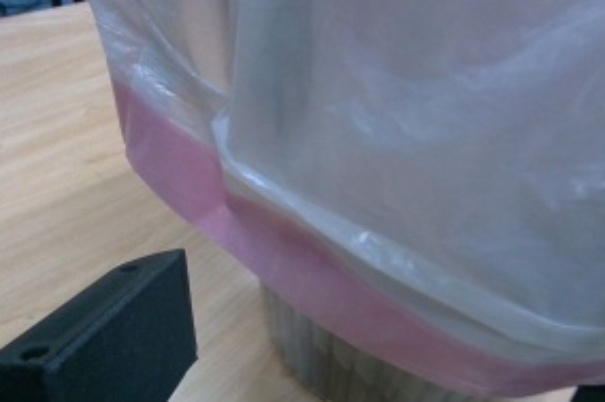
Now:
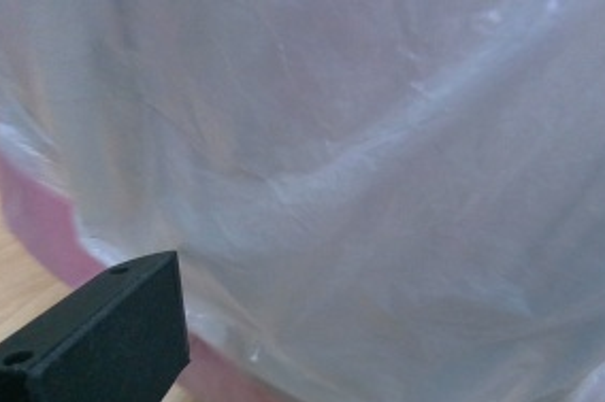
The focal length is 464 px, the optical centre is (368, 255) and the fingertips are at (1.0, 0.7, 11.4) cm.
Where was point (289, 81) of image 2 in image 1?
out of view
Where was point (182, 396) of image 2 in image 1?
[266, 345]
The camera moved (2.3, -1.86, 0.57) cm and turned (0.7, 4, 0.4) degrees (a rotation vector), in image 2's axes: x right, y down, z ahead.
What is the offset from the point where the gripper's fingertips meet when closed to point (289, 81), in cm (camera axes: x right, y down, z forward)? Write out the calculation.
Same point in image 1: out of view, so can't triangulate
Depth by eye ≈ 8.4 cm
Right of the camera = (x - centre x) · depth / focal length = (289 - 368) · 8.4 / 464 = -1.4 cm
Down from the camera = (y - centre y) · depth / focal length = (81 - 255) · 8.4 / 464 = -3.2 cm
From the fingertips = (right, down, depth) - fingertips = (-1.4, -3.2, 8.4) - (1.0, 0.7, 11.4) = (-2.4, -3.9, -3.0) cm
Between the fingers? no
